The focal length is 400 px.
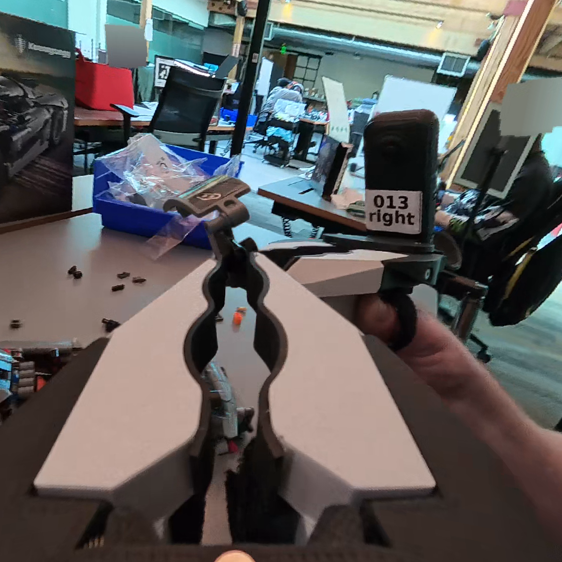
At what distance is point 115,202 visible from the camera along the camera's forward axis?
0.593 meters

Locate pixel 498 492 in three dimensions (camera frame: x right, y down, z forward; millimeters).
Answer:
(33, 33, 65)

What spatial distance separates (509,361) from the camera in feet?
7.919

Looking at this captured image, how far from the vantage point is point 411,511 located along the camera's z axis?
6.1 cm

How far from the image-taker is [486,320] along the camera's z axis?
2.911 metres

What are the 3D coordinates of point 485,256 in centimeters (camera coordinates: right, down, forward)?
(91.8, -10.4, 197.1)

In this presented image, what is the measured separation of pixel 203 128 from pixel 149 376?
2777 mm

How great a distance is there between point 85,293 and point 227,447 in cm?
26.3

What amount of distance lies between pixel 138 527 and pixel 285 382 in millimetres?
38

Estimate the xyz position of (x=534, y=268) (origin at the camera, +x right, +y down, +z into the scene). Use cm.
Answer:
(114.1, -4.9, 199.2)

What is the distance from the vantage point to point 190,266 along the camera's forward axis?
1.882 feet

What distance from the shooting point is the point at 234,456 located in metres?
0.296

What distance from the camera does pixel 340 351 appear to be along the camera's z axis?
0.301 feet

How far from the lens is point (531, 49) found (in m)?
3.499

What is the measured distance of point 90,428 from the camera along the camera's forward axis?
0.222 feet

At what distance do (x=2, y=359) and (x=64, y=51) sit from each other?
50.3 cm

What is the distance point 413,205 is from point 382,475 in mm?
242
